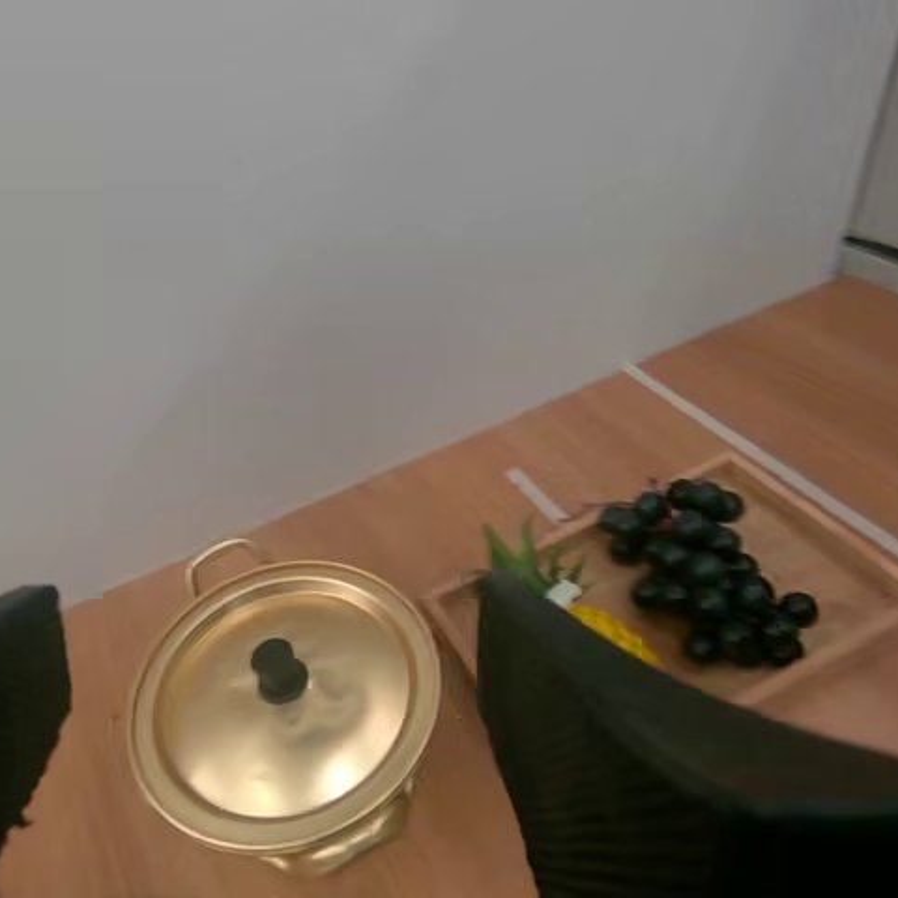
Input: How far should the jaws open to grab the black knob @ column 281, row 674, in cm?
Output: 2.3 cm
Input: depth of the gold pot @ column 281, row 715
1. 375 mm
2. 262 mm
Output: 1
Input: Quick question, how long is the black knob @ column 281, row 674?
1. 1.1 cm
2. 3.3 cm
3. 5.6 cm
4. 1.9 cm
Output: 2
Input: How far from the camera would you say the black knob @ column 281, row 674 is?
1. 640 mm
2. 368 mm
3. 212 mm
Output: 2
